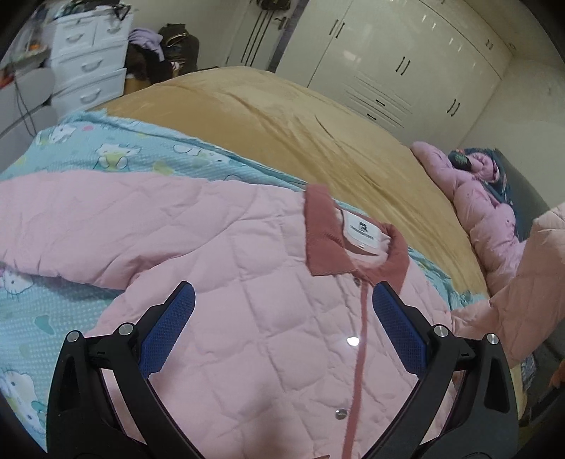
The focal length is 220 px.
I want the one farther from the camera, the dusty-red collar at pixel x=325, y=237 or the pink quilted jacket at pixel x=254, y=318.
dusty-red collar
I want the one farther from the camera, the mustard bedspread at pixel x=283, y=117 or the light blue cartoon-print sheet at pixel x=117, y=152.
mustard bedspread
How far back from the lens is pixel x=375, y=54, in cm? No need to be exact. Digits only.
159
